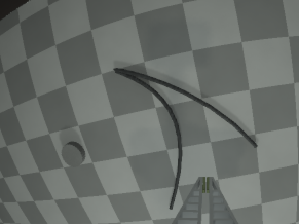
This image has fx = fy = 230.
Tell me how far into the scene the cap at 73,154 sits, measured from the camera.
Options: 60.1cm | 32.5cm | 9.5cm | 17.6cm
32.5cm
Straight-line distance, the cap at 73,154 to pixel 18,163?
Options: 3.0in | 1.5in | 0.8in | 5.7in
5.7in
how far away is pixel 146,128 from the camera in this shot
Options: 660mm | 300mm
300mm
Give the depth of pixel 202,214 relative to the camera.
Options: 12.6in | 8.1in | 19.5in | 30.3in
12.6in
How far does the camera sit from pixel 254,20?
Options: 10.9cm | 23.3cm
23.3cm
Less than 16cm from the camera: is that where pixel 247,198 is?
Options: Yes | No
No
